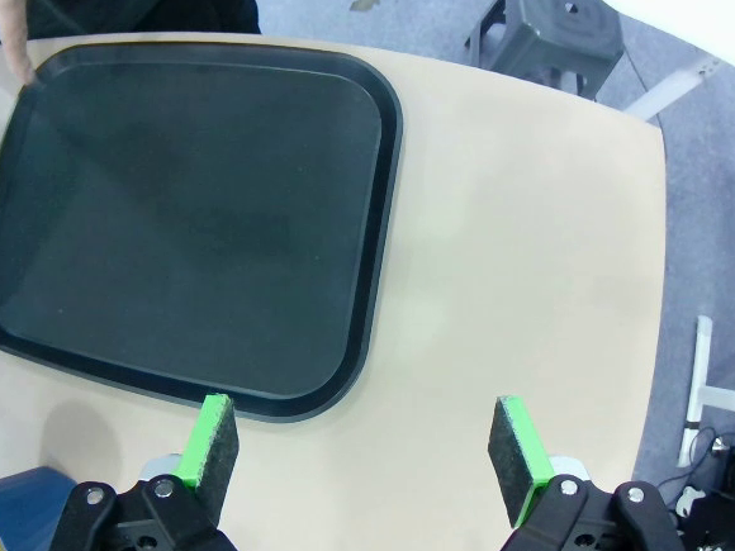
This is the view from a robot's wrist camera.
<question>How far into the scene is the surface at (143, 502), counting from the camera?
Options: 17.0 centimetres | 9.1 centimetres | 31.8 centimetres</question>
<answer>9.1 centimetres</answer>
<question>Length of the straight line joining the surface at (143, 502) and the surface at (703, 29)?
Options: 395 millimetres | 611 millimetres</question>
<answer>611 millimetres</answer>
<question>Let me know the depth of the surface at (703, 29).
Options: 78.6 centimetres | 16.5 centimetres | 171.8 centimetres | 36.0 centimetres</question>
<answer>36.0 centimetres</answer>
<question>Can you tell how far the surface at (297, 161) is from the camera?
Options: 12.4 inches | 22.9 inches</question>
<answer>12.4 inches</answer>
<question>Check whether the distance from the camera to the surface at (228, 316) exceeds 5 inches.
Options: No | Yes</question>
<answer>Yes</answer>
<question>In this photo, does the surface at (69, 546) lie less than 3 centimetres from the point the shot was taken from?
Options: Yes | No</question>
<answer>No</answer>
